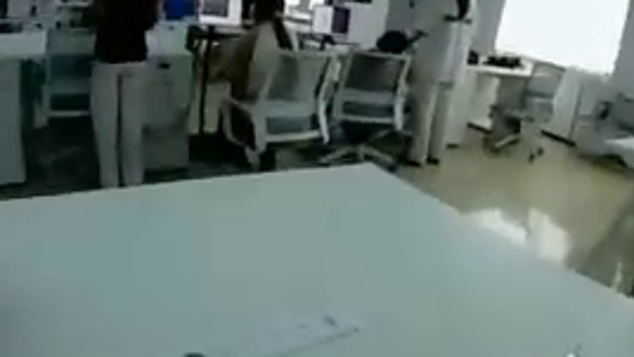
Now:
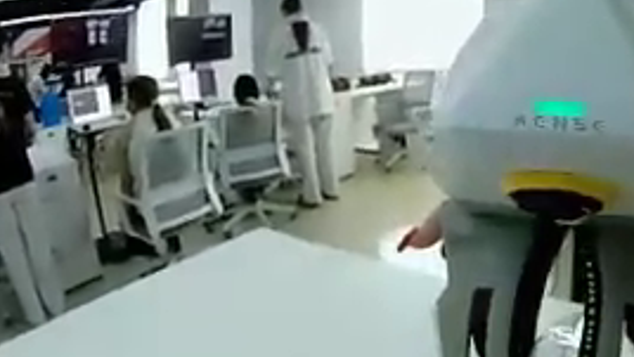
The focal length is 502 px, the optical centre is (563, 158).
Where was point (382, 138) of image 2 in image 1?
[496, 119]
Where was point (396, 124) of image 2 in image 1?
[514, 109]
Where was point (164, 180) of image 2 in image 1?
[279, 96]
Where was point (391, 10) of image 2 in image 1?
[536, 0]
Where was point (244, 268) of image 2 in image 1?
[348, 194]
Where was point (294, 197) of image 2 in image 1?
[397, 151]
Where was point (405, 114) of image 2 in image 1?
[526, 102]
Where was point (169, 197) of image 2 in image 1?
[281, 112]
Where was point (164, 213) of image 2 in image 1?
[273, 126]
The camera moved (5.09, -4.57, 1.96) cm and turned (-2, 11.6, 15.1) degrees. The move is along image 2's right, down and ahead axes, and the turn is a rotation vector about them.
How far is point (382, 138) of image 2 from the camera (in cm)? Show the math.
In image 1: (496, 119)
Lens distortion: too large to triangulate
Depth ≈ 478.6 cm
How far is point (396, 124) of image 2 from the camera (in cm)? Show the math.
In image 1: (514, 109)
Lens distortion: too large to triangulate
Depth ≈ 485.6 cm
